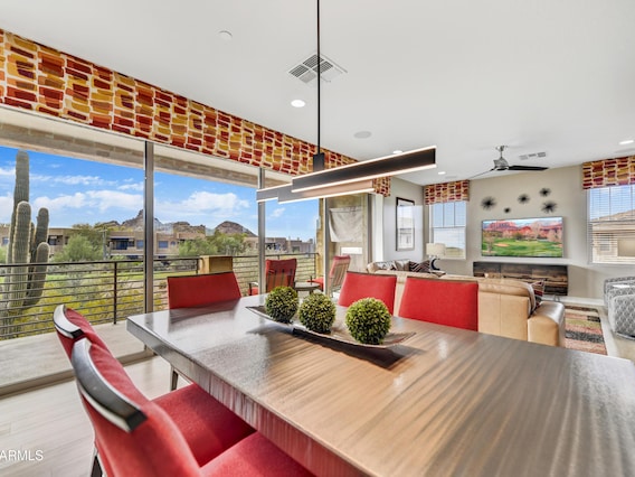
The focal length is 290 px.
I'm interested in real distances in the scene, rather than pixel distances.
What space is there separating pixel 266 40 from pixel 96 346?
2253mm

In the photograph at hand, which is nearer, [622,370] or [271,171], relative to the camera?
[622,370]

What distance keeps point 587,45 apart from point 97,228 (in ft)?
16.0

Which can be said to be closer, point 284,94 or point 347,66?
point 347,66

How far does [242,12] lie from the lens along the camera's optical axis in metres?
1.91

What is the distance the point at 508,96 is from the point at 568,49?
731mm

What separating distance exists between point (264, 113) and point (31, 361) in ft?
11.4

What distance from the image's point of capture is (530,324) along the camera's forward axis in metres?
2.45

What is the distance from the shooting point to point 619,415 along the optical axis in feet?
2.43

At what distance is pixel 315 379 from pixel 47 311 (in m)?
3.74

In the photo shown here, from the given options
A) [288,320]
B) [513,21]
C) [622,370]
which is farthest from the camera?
[513,21]

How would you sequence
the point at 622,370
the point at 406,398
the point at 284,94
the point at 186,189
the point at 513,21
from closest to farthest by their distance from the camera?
the point at 406,398 < the point at 622,370 < the point at 513,21 < the point at 284,94 < the point at 186,189

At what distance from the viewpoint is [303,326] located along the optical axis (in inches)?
58.7

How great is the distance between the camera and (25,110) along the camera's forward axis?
2244 mm

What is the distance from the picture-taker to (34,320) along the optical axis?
10.3 feet

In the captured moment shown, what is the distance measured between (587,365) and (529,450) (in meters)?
0.68

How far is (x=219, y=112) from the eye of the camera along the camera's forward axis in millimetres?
3373

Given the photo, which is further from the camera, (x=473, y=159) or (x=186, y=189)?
(x=473, y=159)

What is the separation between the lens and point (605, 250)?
208 inches

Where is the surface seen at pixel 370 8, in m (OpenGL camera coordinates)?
(0.35, 1.49, -1.85)

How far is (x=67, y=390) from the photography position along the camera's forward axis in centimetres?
237

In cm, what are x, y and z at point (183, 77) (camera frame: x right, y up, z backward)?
(-124, 149, -269)

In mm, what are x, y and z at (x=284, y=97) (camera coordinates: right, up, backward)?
(-344, 1475, -3025)
